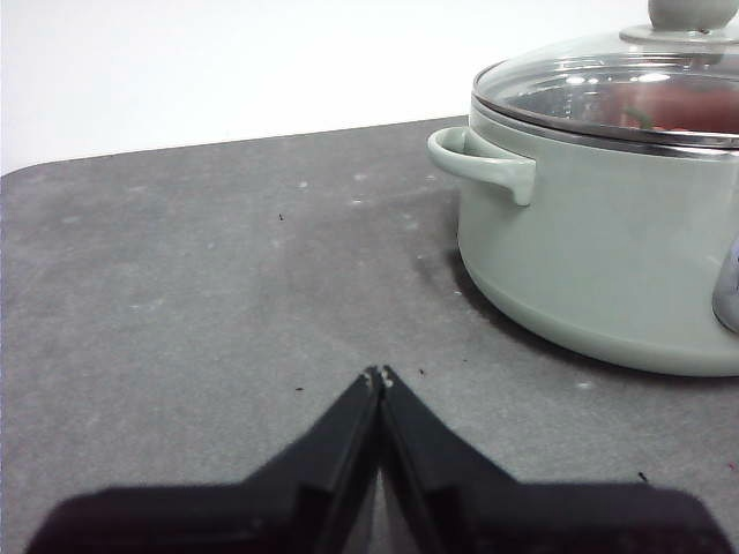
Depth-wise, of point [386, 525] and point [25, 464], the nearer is point [386, 525].
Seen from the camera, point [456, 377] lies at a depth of 308 mm.
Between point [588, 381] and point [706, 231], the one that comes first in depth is point [706, 231].
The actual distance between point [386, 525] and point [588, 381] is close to 143 mm.
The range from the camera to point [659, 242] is 241 mm.
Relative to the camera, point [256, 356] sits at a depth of 334 mm.
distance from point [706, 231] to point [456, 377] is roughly 148 mm
